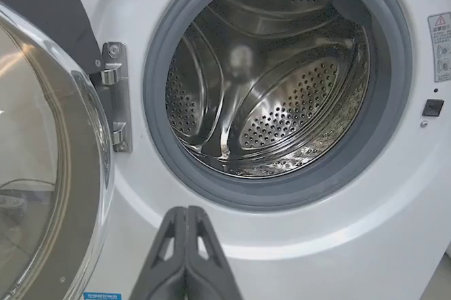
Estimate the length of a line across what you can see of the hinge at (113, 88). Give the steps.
Actual size ≈ 13.8 cm
Edges: (111, 42), (118, 151)
Size in the image = √((118 - 111)² + (151 - 42)²) = 109 px
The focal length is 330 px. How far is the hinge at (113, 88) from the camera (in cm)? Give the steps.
Distance = focal length · actual size / size in the image = 330 · 13.8 / 109 = 41.8 cm
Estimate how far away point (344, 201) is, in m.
0.494
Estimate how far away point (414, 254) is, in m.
0.518
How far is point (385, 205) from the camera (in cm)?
49.0
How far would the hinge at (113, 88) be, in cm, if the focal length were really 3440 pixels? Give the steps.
Distance = focal length · actual size / size in the image = 3440 · 13.8 / 109 = 435.5 cm
